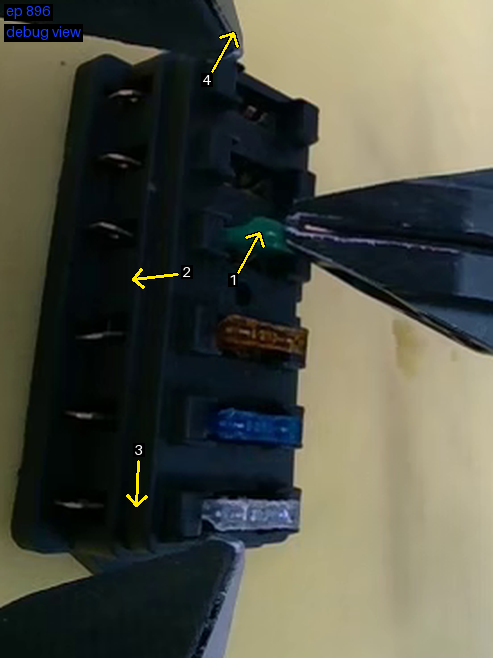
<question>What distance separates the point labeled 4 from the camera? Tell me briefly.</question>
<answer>Somewhere near 9.2 cm.</answer>
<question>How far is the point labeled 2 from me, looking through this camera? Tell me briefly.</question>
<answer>About 12.6 cm from the camera.</answer>
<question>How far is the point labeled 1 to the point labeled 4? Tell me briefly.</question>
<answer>That's roughly 4.3 cm.</answer>
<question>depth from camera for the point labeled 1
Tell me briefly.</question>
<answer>The depth is 12.8 cm.</answer>
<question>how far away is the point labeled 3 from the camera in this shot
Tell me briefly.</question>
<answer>12.1 cm or so.</answer>
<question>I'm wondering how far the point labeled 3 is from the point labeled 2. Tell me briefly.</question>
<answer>That's roughly 3.8 cm.</answer>
